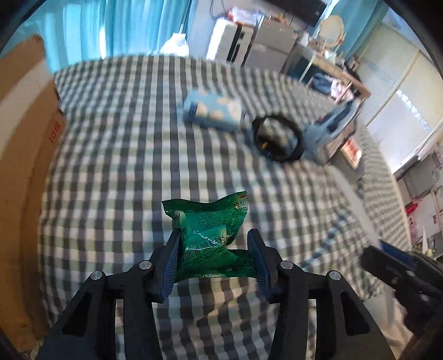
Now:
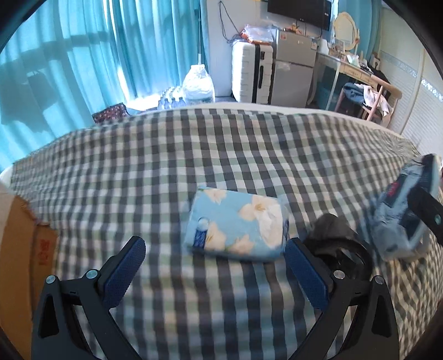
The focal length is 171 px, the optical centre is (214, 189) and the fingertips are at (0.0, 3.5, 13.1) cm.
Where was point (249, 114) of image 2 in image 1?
[224, 64]
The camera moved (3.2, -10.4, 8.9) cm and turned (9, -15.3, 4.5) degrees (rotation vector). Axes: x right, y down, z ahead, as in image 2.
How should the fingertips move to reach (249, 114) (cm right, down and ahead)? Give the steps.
Same point in image 1: (224, 64)
Lens distortion: too large to triangulate
Estimated depth ≈ 19.2 cm
Right of the camera ≈ 4.2 cm
Down from the camera ≈ -9.2 cm
From the fingertips = (right, down, depth) - fingertips = (4.2, -9.2, 19.2) - (0.0, 3.5, 13.1) = (4.2, -12.7, 6.1) cm
If I closed now, would that point be between the fingertips? no
